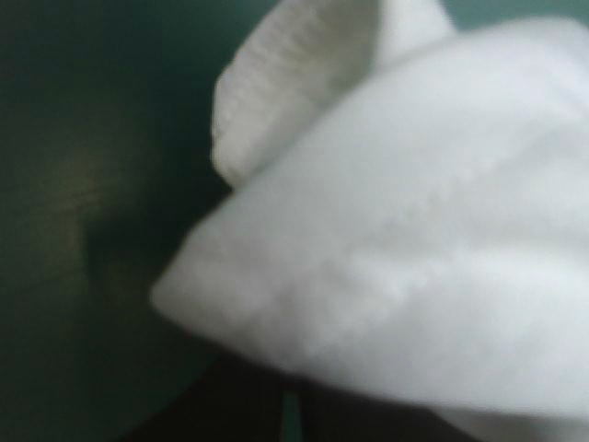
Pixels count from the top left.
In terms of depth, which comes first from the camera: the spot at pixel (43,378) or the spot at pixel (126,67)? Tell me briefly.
The spot at pixel (126,67).

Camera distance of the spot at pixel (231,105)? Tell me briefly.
Somewhere near 104 millimetres.

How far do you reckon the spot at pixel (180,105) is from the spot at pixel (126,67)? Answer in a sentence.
I get 14 millimetres.

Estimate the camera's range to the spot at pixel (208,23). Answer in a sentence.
It's 102 millimetres away.

